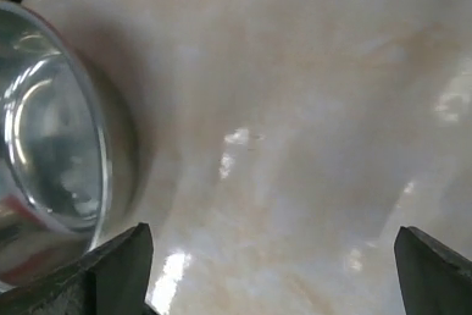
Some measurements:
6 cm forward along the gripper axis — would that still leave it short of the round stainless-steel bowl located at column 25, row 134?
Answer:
Yep
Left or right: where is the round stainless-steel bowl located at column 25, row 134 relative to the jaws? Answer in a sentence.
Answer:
For alignment with the round stainless-steel bowl located at column 25, row 134, the direction of travel is left.
